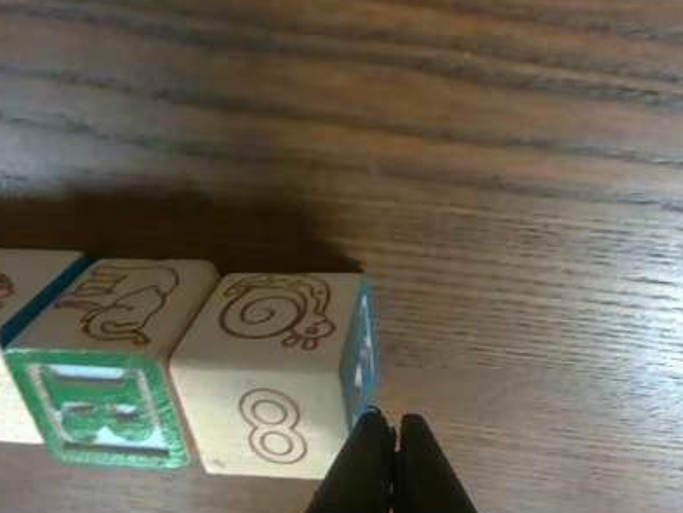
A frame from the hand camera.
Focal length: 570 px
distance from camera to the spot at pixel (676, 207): 100 millimeters.
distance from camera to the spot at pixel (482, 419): 135 millimeters.
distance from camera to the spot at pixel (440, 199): 108 millimeters.
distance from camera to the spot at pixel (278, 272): 124 millimeters.
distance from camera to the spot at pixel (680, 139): 94 millimeters.
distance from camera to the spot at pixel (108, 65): 106 millimeters.
